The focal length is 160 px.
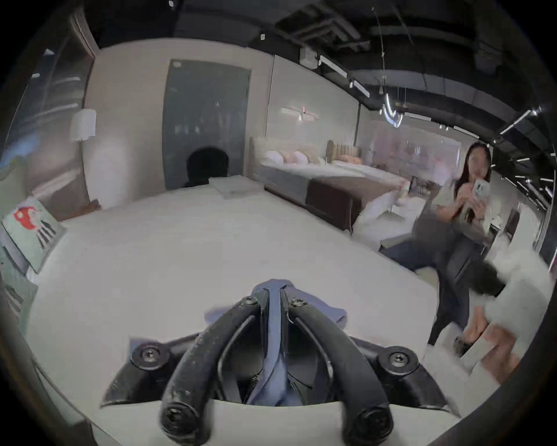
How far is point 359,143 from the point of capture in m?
4.901

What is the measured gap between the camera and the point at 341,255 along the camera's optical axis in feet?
1.855

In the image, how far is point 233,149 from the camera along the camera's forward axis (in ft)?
8.824

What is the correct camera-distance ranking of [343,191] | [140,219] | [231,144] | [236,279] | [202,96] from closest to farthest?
[236,279], [140,219], [343,191], [202,96], [231,144]

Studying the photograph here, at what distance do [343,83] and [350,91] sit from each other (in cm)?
51.5

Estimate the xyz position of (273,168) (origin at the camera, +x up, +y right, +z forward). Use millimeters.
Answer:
(835, -80, 2449)

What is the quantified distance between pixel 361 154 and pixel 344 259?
594.4 centimetres

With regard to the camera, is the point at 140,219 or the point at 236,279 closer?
the point at 236,279

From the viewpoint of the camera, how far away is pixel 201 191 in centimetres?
104.0

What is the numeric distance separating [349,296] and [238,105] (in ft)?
10.091

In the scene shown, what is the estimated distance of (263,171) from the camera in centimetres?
269.1

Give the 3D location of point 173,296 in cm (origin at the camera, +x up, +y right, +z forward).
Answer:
(-18.3, -26.0, 32.8)

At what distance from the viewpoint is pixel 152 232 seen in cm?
55.6

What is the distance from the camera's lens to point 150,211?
2.341 ft

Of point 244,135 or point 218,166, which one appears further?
point 244,135

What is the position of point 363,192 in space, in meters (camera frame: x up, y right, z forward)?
(0.315, 0.892, 1.576)

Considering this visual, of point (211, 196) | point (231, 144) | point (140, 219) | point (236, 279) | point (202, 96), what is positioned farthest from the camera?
point (231, 144)

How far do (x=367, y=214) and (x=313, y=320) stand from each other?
6.422 ft

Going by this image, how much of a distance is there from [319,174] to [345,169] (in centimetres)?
171.3

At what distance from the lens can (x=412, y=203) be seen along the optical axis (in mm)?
3144

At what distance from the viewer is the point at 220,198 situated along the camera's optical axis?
94.6 cm

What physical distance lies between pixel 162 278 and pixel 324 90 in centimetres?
469.5

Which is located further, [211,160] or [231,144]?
[231,144]
